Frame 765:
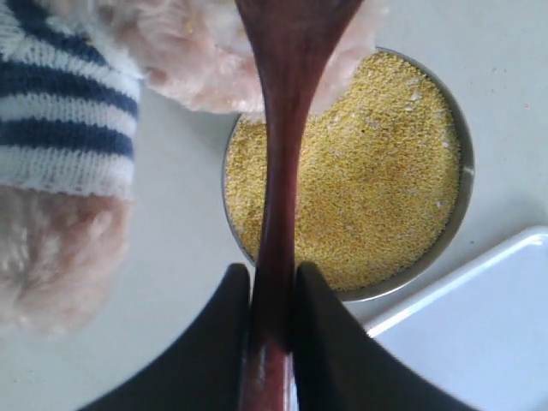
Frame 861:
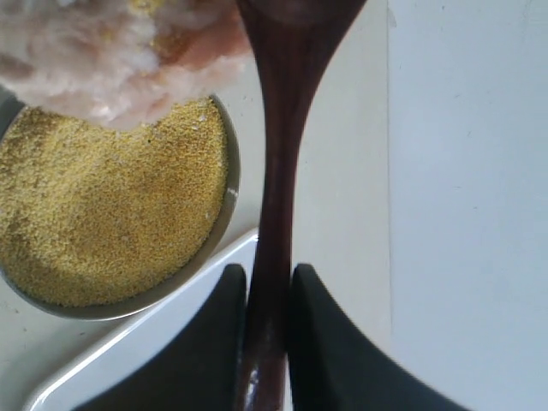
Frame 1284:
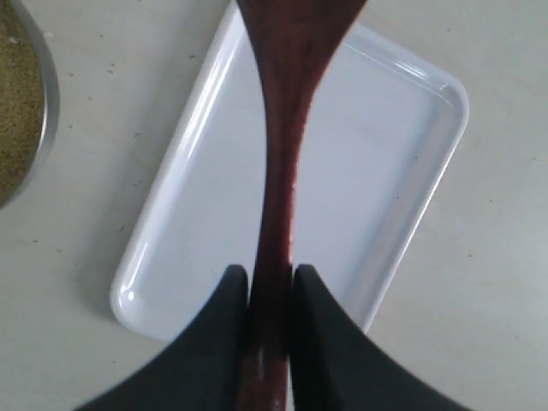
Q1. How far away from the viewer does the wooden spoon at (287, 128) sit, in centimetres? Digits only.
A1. 10.0

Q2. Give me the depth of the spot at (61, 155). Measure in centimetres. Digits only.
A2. 28.0

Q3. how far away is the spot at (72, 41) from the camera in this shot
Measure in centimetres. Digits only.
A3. 26.9

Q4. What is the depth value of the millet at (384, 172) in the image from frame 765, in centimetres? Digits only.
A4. 26.5

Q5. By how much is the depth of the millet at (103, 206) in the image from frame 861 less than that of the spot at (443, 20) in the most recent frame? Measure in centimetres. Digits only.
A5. 6.3

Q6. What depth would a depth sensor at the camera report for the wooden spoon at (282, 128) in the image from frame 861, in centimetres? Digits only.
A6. 10.4

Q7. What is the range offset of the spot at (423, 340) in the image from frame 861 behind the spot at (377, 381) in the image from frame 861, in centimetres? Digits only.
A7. 67.5

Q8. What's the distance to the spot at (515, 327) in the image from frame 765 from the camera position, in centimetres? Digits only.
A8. 36.7

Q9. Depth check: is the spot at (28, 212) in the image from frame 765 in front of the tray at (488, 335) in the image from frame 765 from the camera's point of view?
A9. Yes.

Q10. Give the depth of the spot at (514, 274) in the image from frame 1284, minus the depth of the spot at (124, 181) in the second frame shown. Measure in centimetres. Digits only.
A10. 11.2

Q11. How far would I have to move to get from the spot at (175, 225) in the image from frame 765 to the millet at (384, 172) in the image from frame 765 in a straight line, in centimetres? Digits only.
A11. 14.9

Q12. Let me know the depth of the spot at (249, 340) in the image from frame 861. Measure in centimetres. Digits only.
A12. 10.2

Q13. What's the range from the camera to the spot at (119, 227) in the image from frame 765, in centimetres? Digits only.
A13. 13.4

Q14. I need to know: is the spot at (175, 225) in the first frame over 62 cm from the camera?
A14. No.

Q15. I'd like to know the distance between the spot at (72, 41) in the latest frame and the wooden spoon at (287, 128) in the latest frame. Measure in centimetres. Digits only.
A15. 22.7

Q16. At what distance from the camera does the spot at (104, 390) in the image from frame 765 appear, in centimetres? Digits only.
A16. 31.5

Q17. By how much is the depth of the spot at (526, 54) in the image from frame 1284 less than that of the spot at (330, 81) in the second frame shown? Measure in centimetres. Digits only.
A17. 12.6

